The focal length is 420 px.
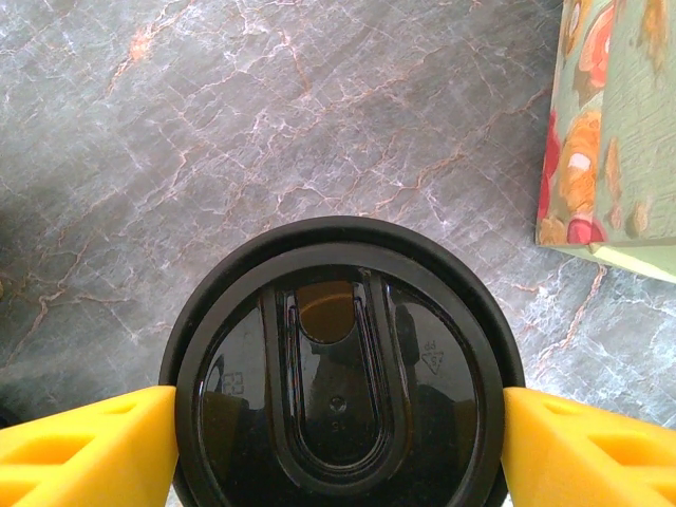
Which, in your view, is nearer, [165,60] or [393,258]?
[393,258]

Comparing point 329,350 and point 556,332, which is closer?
point 329,350

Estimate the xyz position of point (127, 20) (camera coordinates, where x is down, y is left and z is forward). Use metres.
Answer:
(-0.137, 0.121, 0.241)

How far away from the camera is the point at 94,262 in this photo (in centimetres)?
22.0

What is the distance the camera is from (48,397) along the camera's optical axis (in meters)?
0.210

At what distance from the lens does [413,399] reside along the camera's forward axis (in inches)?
3.44

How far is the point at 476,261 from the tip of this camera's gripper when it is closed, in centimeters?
14.3

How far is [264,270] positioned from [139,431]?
38mm

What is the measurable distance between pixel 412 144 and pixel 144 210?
149 mm

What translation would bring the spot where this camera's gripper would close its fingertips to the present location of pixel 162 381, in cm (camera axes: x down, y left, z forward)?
(-0.6, 4.0, 0.0)

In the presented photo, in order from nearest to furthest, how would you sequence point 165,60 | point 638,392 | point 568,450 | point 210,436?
point 568,450
point 210,436
point 638,392
point 165,60

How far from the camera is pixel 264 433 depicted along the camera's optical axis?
87mm

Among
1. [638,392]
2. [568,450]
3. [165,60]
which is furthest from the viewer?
[165,60]

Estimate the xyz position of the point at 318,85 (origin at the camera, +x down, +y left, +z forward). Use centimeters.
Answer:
(-9.4, 0.8, 23.1)

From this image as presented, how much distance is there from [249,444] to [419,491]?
1.44 inches

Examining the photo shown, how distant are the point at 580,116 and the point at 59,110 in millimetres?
268

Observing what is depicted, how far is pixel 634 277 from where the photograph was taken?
0.684 feet

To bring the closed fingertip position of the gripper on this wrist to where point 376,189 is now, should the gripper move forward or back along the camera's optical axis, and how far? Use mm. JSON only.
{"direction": "forward", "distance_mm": 127}

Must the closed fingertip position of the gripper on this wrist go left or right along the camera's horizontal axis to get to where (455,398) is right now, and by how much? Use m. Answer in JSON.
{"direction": "right", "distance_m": 0.025}

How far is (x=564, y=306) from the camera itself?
0.682ft

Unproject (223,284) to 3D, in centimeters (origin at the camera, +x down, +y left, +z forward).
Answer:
(0.7, 2.5, 9.7)

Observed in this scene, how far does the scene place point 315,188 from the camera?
0.728ft

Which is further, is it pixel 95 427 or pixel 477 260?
pixel 477 260

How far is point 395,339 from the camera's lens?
0.089 meters

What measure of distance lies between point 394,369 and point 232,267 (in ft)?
0.141

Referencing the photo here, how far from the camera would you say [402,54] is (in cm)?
23.2

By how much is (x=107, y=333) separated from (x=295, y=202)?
11.9 cm
